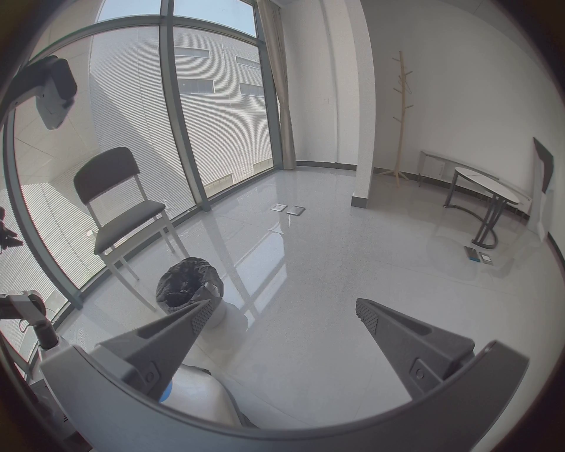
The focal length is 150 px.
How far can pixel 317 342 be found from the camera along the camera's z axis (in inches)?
18.86

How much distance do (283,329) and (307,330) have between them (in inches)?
3.67

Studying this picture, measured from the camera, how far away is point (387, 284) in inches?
24.11

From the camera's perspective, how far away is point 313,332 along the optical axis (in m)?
0.509

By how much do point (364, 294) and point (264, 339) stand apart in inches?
18.43

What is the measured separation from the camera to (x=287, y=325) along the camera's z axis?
541mm

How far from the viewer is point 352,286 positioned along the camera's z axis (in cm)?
63.5

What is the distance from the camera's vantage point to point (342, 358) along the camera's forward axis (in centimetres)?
41.8

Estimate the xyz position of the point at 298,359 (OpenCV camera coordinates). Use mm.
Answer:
(58, 480, 438)

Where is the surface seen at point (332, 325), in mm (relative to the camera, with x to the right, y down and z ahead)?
(200, 393, 518)

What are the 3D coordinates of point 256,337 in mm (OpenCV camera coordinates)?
(-102, 436, 508)

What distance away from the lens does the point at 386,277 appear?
2.093ft

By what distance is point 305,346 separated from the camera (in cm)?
47.1

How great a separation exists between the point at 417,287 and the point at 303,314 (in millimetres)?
585

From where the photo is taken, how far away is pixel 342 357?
0.422 meters

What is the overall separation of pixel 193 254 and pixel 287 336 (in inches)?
27.87
